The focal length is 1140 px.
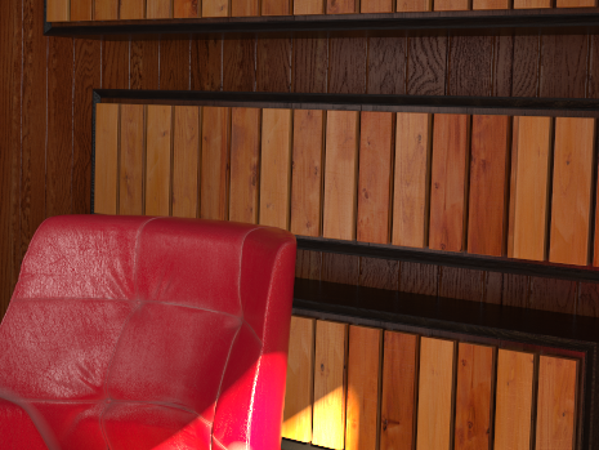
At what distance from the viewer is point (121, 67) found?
3.52m

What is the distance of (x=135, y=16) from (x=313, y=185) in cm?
72

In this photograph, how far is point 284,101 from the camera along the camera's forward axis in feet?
9.40

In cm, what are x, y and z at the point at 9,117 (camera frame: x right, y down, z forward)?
(-98, -36, 380)

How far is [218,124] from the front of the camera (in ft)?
9.66

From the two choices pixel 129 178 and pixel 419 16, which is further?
pixel 129 178

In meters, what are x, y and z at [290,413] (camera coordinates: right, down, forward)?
(-0.02, 0.47, 2.89)

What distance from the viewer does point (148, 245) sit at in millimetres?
2127

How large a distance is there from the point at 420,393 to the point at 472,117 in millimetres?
646

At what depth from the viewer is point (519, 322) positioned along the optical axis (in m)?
2.67

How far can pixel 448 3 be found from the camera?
8.46 feet

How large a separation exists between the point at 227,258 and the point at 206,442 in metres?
0.32

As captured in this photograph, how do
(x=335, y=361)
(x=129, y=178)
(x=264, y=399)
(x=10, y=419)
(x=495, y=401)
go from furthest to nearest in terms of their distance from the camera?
(x=129, y=178) → (x=335, y=361) → (x=495, y=401) → (x=10, y=419) → (x=264, y=399)

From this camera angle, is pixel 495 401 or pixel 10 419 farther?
pixel 495 401

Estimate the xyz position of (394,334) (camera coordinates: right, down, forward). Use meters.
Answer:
(0.22, 0.26, 2.72)

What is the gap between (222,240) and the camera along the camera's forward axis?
80.5 inches

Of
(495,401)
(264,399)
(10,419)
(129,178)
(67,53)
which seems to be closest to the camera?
(264,399)

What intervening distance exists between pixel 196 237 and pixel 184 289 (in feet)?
0.34

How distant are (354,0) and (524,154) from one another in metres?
0.55

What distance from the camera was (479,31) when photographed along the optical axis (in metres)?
2.70

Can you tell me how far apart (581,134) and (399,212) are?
46cm

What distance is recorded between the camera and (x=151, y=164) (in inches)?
121
